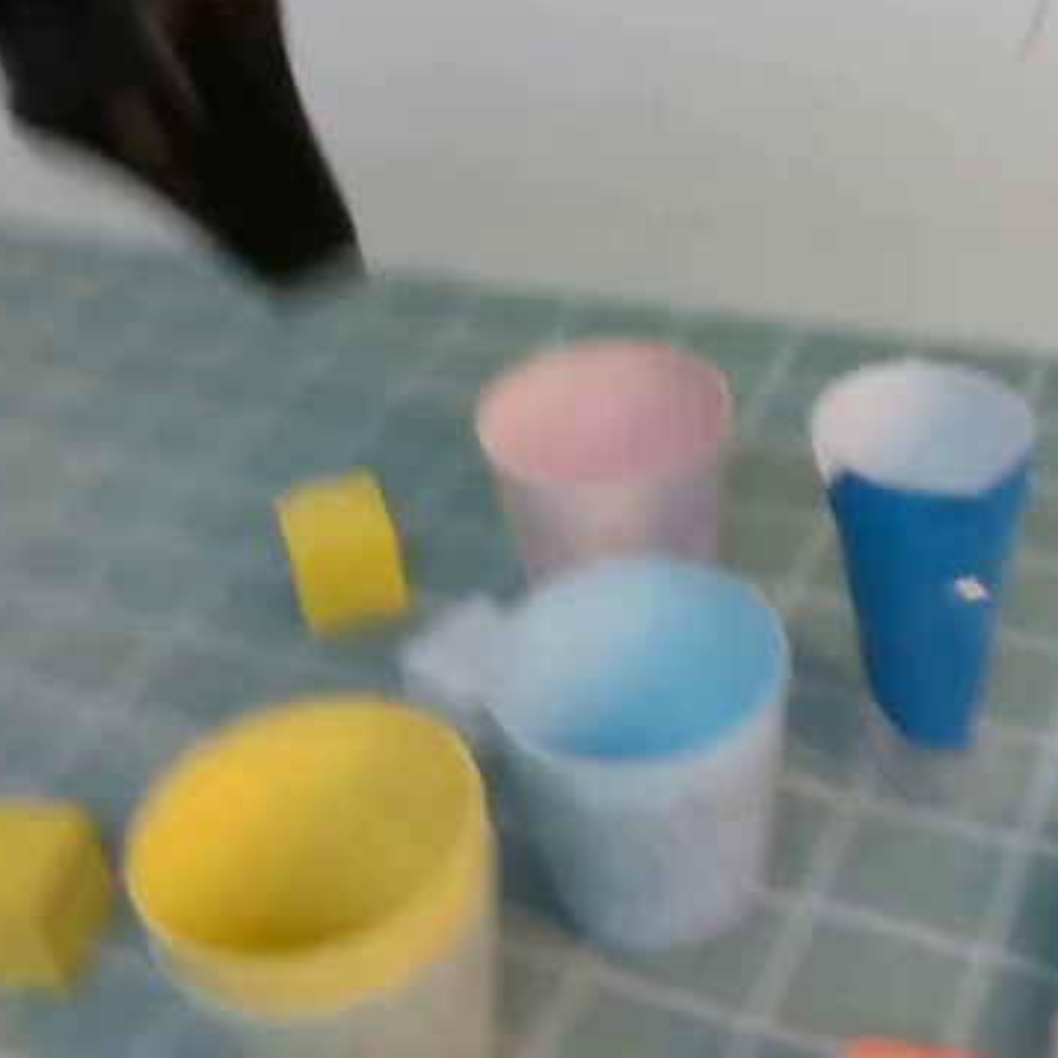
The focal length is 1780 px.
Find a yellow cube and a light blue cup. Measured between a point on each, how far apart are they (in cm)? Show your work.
Yellow cube: pixel (19, 887), depth ≈ 45.3 cm
Light blue cup: pixel (644, 671), depth ≈ 46.6 cm
Offset across the image ≈ 16.6 cm
Depth offset = 46.6 - 45.3 = 1.3 cm
Distance = √(offset across the image² + depth offset²) = √(16.6² + 1.3²) = 16.7 cm
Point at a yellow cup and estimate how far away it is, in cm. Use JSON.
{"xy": [309, 852], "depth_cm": 42.1}
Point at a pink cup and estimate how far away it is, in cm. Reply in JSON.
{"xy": [606, 434], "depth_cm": 54.7}
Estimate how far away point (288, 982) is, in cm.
35.2
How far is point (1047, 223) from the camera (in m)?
0.620
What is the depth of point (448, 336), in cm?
70.6
